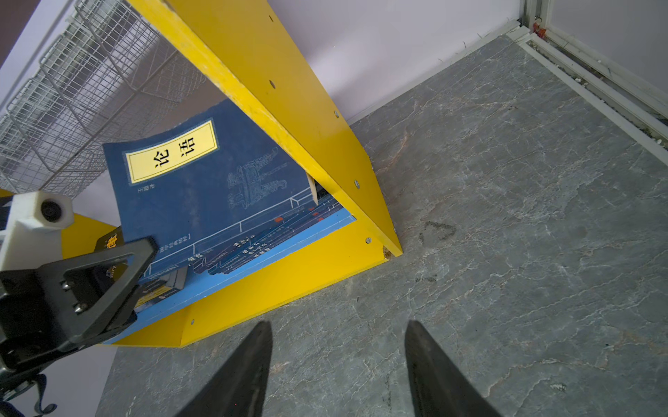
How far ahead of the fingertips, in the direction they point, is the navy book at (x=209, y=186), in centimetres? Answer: Roughly 14.0 cm.
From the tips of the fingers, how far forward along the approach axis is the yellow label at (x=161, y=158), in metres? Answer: 0.166 m along the approach axis.
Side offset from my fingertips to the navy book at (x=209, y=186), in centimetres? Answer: 11.6 cm to the left, roughly.
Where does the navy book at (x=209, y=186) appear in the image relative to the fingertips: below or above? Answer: The navy book at (x=209, y=186) appears above the fingertips in the image.
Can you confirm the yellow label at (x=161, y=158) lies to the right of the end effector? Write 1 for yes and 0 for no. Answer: 0
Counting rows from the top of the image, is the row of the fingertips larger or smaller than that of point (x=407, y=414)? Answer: The row number is smaller for the fingertips.
